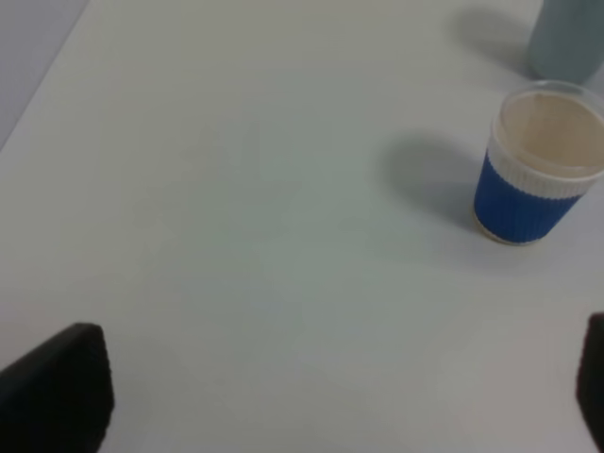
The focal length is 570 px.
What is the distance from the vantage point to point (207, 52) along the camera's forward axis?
46.6 cm

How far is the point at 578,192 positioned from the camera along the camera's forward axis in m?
0.30

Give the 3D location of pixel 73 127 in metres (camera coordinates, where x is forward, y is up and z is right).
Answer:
(0.408, 0.072, -0.166)

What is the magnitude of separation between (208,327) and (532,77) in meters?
0.32

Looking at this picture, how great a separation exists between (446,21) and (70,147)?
0.33 metres

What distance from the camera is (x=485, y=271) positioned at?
1.135ft

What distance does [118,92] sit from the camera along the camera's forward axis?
1.421ft

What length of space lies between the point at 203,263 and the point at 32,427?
0.817 feet

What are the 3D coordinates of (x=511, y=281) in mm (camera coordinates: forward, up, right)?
(342, -31, 121)

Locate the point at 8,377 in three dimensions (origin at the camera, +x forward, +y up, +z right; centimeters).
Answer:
(9.5, -2.4, -4.9)

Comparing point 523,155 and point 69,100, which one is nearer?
point 523,155

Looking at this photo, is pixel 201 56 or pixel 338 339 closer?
pixel 338 339

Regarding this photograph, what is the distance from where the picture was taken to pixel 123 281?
13.09 inches

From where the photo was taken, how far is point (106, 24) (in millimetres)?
486

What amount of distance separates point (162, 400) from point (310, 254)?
119 millimetres

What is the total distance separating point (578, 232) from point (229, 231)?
0.22 m

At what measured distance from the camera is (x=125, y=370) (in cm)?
30.0

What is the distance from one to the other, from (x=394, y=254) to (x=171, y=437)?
6.42 inches

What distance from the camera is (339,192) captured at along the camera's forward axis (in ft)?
1.25

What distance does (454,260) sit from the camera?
35.0 centimetres
